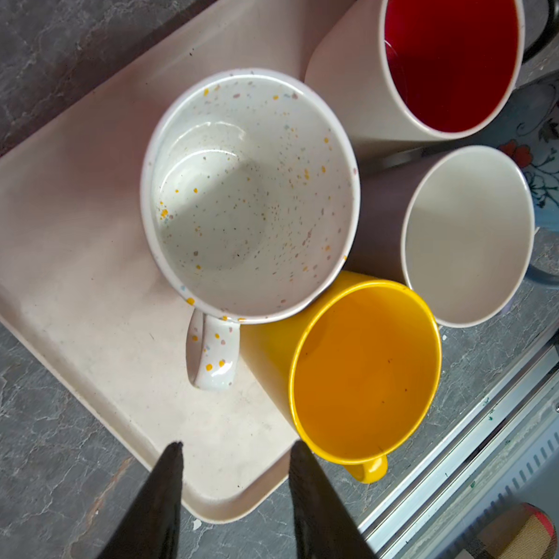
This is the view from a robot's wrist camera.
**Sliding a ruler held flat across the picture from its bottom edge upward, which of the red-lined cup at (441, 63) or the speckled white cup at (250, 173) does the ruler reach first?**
The speckled white cup

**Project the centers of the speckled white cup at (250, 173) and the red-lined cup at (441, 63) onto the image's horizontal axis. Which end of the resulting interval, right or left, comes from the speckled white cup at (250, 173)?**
Left

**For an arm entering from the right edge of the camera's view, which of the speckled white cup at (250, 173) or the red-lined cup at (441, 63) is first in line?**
The red-lined cup

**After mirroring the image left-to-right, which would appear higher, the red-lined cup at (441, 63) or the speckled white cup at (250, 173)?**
The red-lined cup

